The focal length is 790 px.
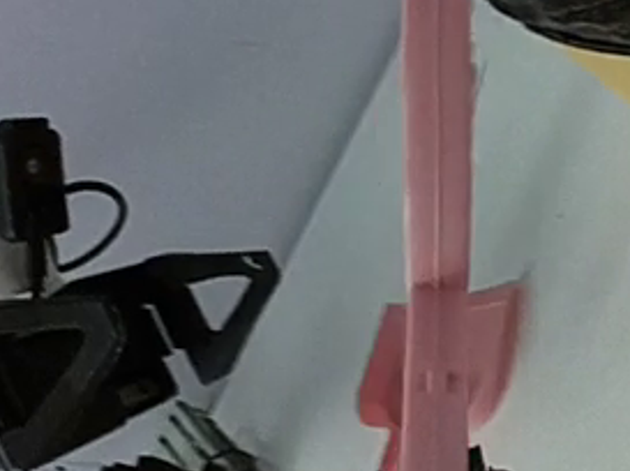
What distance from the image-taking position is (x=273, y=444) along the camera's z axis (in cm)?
78.0

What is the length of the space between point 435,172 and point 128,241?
741mm

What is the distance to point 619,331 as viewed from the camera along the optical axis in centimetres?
51.7

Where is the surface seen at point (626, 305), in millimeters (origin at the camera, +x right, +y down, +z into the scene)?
(213, 53, 520)

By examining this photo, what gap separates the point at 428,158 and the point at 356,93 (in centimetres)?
81.9

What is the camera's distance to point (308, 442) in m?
0.74

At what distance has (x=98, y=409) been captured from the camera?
325 mm

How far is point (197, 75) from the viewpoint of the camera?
32.19 inches

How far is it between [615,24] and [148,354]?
27.4 centimetres

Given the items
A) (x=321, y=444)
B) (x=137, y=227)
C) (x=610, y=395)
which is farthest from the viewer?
(x=137, y=227)

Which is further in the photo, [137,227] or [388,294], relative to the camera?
[137,227]

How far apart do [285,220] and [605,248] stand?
0.43 meters

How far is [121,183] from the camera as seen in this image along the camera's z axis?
0.80 metres

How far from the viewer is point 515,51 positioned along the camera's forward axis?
72.7 cm

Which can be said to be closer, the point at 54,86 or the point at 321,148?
the point at 54,86

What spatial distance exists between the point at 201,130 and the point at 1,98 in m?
0.22

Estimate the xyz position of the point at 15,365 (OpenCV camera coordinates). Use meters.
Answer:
(-0.116, 0.052, 0.292)

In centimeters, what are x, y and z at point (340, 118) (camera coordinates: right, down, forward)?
(2.9, -13.5, 91.2)

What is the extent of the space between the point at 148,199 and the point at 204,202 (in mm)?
63

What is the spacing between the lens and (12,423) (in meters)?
0.29

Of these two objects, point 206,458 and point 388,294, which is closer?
point 388,294

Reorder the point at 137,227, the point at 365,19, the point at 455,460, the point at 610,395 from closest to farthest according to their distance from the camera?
the point at 455,460 < the point at 610,395 < the point at 137,227 < the point at 365,19

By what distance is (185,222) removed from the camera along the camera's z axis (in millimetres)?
846
